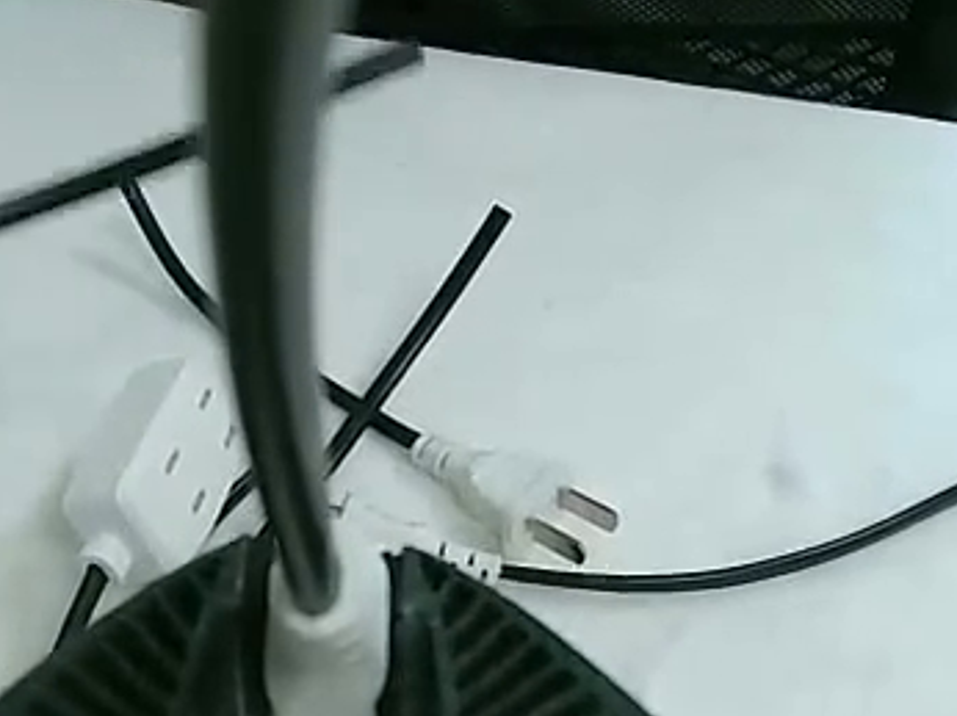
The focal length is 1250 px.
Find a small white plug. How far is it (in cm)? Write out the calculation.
Position in the image: (524, 498)
Endpoints: (439, 436), (586, 554)
Apparent size = sqrt((586 - 439)^2 + (554 - 436)^2) = 189 px
Actual size: about 4.7 cm
Distance from the camera = focal length * actual size / apparent size = 1250 * 4.7 / 189 = 31.1 cm
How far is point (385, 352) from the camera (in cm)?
33.7
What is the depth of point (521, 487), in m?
0.297
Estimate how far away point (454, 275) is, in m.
0.356
